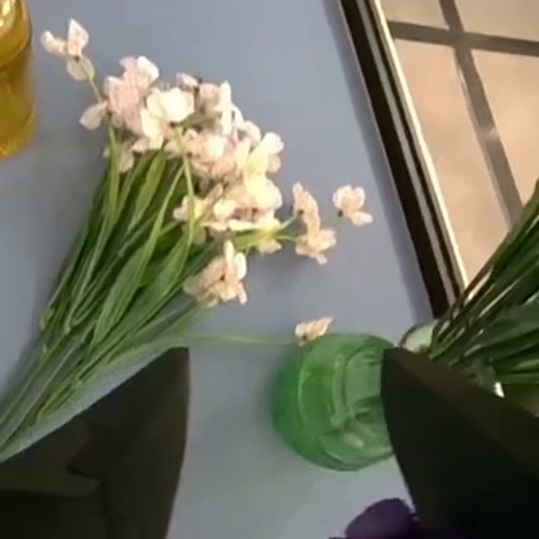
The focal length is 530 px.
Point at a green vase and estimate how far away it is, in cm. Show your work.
Pixel: (328, 412)
Opposite edges: (332, 334), (332, 468)
Apparent span = 468 - 334 = 134 px
Actual span ≈ 6.9 cm
Depth = focal length × actual span / apparent span = 530 × 6.9 / 134 = 27.3 cm
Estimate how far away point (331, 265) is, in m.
0.36
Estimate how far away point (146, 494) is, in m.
0.07
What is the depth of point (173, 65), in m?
0.37
